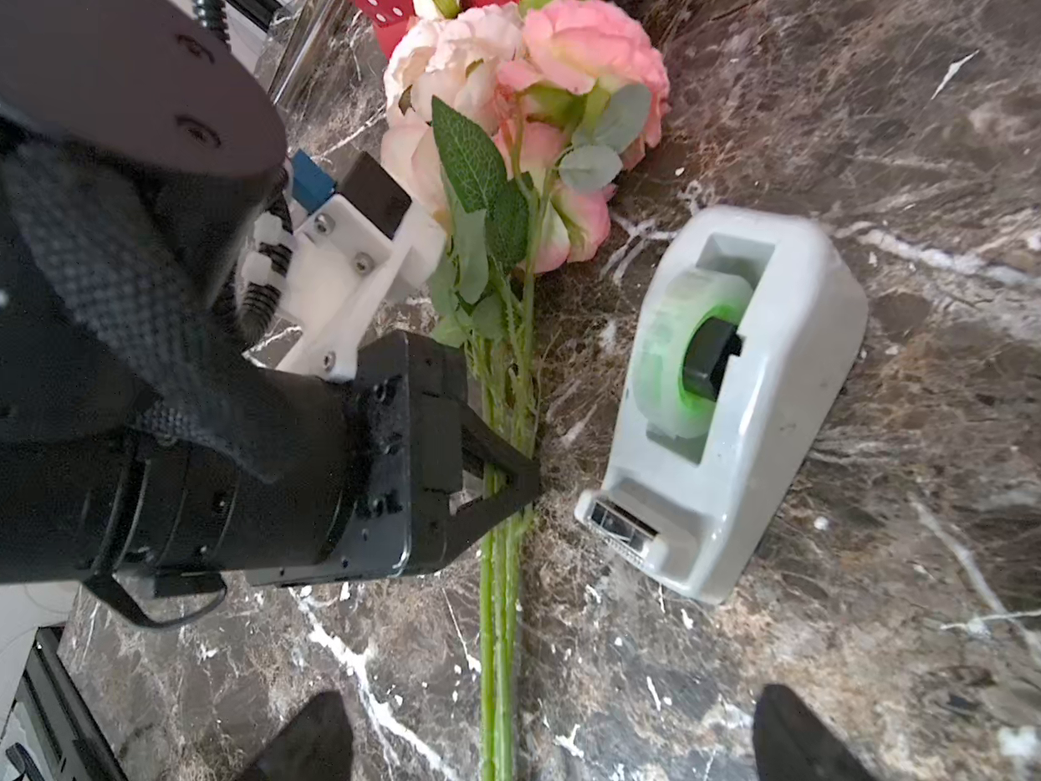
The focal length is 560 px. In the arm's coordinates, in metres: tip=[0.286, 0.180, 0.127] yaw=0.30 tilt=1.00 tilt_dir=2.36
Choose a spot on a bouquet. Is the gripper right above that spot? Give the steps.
Bouquet: pixel (528, 93)
Spot straight below the gripper: (766, 679)
Offset right in the picture: about -0.048 m
Offset up in the picture: about 0.204 m
Picture right, in the arm's axes = (cos(yaw), sin(yaw)) = (cos(0.30), sin(0.30)) = (0.955, 0.296)
Picture up, in the arm's axes = (-sin(yaw), cos(yaw)) = (-0.296, 0.955)
Move = offset right * picture right + offset up * picture up = -0.048 * (0.955, 0.296) + 0.204 * (-0.296, 0.955) = (-0.106, 0.181) m
Goal = tip + move = (0.286, 0.180) + (-0.106, 0.181) = (0.180, 0.361) m
Length of the move = sqrt((-0.106)^2 + 0.181^2) = 0.210 m
Lined up (within 0.02 m)? 0.210 >= 0.02, so no
